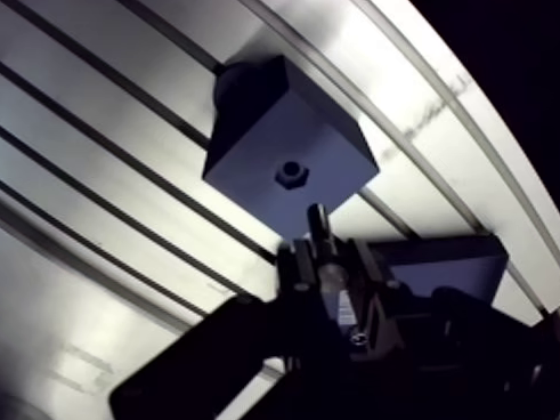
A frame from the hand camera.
<question>Work out how far the dark blue block located at x=272, y=131 is from the camera's viewpoint.
A. 23.5 cm
B. 2.7 cm
C. 11.4 cm
D. 5.6 cm</question>
<answer>A.</answer>
<question>Depth-wise, which is further back, pixel x=39, y=371 or pixel x=427, y=317?
A. pixel x=427, y=317
B. pixel x=39, y=371</question>
<answer>B.</answer>
<question>Which one is more in the foreground, pixel x=23, y=131 or pixel x=111, y=237?
A. pixel x=111, y=237
B. pixel x=23, y=131</question>
<answer>B.</answer>
<question>Tell me if pixel x=86, y=267 is farther away than pixel x=486, y=111.
A. Yes
B. No</question>
<answer>A.</answer>
